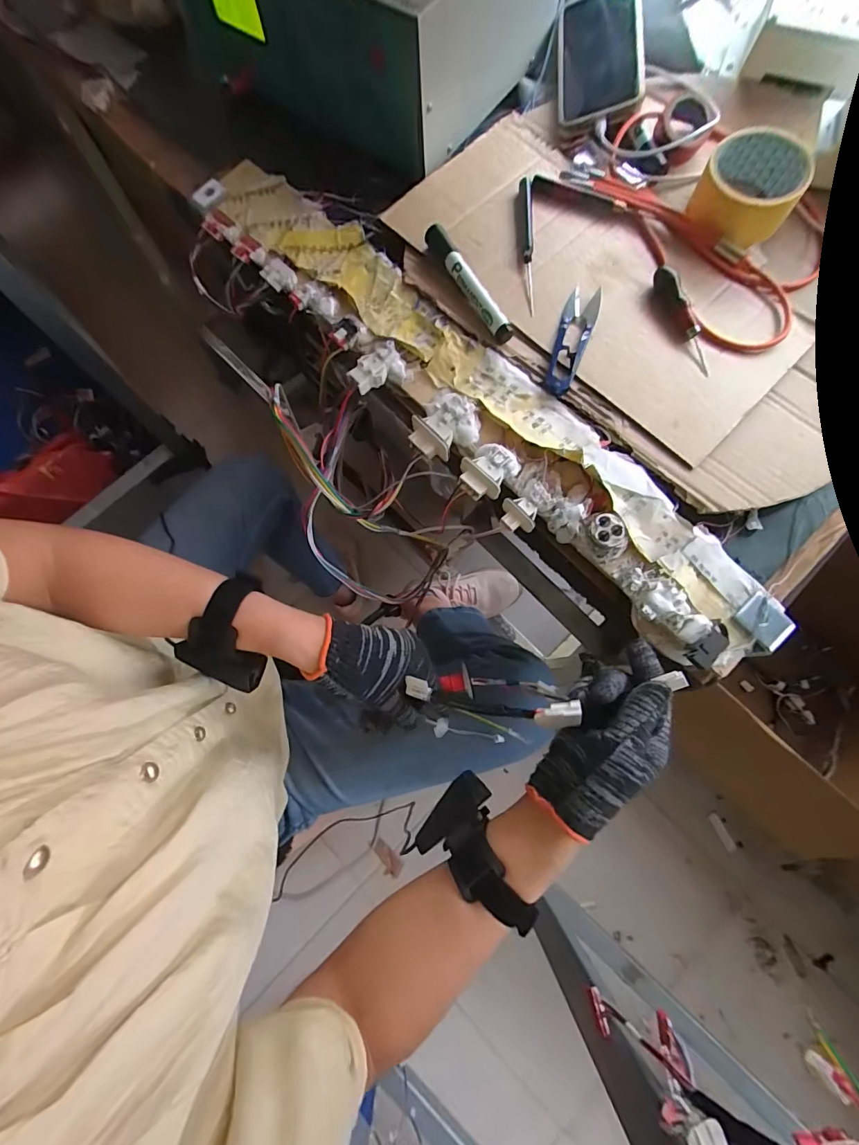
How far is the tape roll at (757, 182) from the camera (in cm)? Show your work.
Edge pixels: (786, 132), (714, 241)
Actual span parallel to the image plane ≈ 12.7 cm
Apparent span = √((786 − 714)² + (241 − 132)²) = 131 px
Focal length ≈ 440 px
Distance from the camera = focal length × actual span ÷ apparent span = 440 × 12.7 ÷ 131 = 42.7 cm
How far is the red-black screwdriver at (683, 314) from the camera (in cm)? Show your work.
Edge pixels: (660, 265), (707, 377)
Actual span parallel to the image plane ≈ 11.0 cm
Apparent span = √((707 − 660)² + (377 − 265)²) = 121 px
Distance from the camera = focal length × actual span ÷ apparent span = 440 × 11.0 ÷ 121 = 40.0 cm
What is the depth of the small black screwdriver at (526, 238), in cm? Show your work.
Edge pixels: (528, 175), (530, 316)
Actual span parallel to the image plane ≈ 13.6 cm
Apparent span = √((530 − 528)² + (316 − 175)²) = 141 px
Distance from the camera = focal length × actual span ÷ apparent span = 440 × 13.6 ÷ 141 = 42.4 cm
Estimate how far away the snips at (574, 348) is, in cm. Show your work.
Edge pixels: (598, 288), (560, 398)
Actual span parallel to the image plane ≈ 10.5 cm
Apparent span = √((598 − 560)² + (398 − 288)²) = 116 px
Distance from the camera = focal length × actual span ÷ apparent span = 440 × 10.5 ÷ 116 = 39.8 cm
